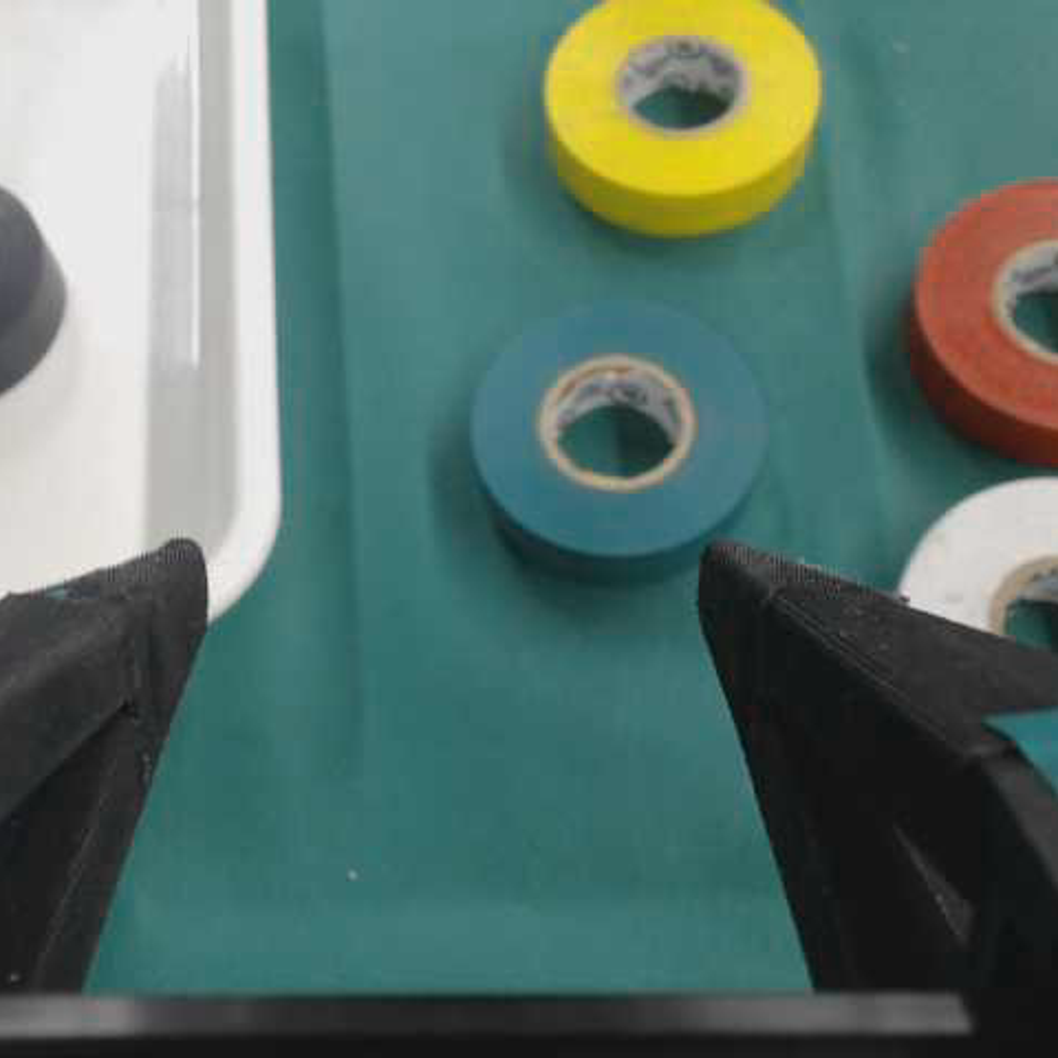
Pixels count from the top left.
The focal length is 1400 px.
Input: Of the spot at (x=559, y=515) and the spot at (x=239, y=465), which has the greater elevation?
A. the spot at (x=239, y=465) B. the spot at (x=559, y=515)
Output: A
